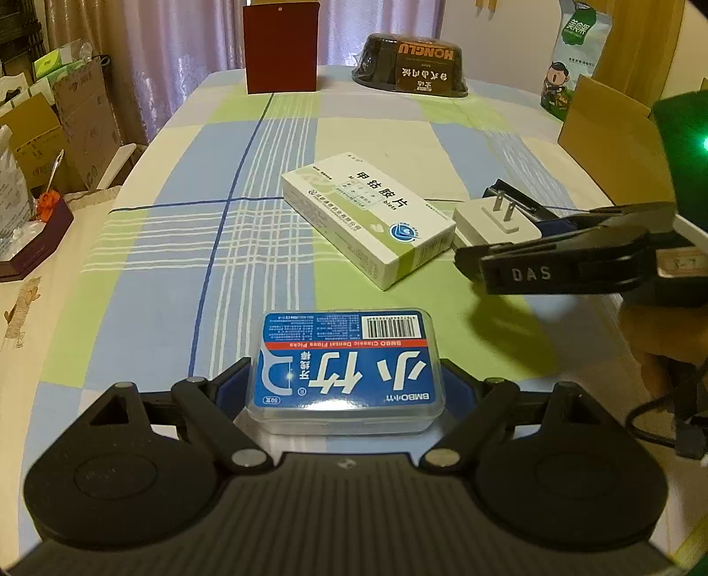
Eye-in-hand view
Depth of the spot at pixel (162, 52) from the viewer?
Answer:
Estimated at 100.1 cm.
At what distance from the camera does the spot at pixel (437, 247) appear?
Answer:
22.4 cm, roughly.
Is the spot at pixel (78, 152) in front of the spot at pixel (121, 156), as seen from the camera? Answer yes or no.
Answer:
yes
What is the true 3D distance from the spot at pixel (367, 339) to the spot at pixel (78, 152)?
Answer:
Best guess: 106.7 cm.
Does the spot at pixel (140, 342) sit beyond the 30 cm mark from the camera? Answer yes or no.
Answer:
no
